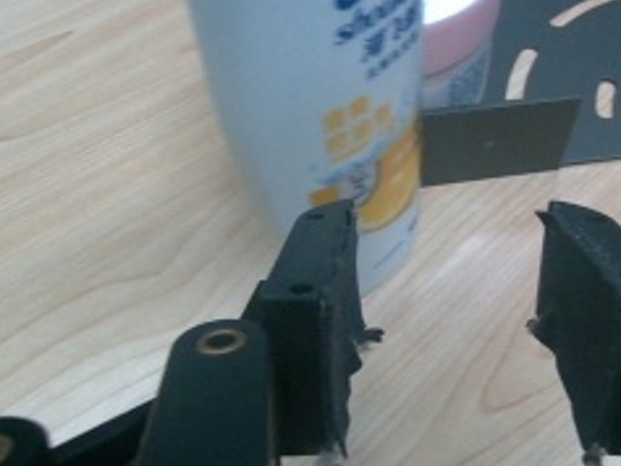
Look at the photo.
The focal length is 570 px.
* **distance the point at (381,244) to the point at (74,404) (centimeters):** 11.4
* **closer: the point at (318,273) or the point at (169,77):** point at (318,273)
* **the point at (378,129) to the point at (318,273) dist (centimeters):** 7.1
